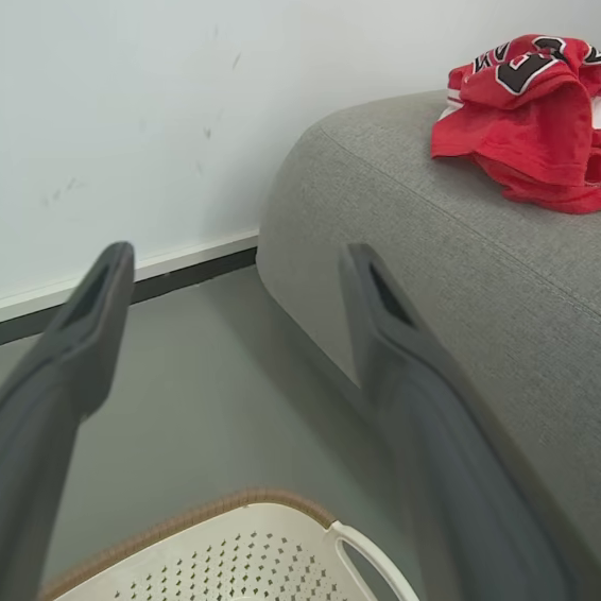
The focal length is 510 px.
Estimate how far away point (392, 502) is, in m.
0.554
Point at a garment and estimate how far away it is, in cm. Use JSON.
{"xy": [536, 119], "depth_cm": 42.1}
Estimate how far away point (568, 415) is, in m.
0.370
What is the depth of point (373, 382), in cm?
9.1
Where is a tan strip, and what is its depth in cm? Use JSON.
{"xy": [254, 496], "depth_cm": 40.6}
